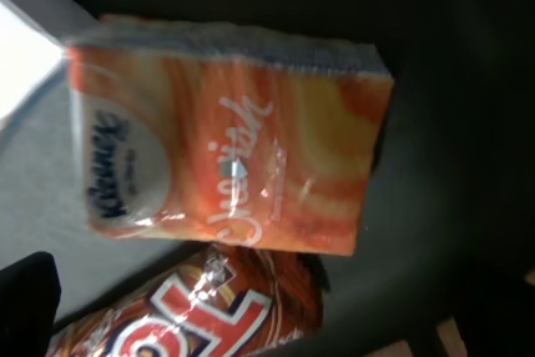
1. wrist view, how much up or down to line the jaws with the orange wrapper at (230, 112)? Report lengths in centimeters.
3.7 centimeters up.
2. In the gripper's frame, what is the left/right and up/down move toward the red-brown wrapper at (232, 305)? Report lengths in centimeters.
0.5 centimeters to the left and 3.2 centimeters down.
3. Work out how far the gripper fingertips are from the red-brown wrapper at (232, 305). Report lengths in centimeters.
3.7 centimeters.
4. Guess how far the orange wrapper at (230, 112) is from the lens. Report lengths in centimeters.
9.0 centimeters.
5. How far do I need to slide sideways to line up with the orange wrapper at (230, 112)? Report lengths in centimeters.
0.4 centimeters to the left.
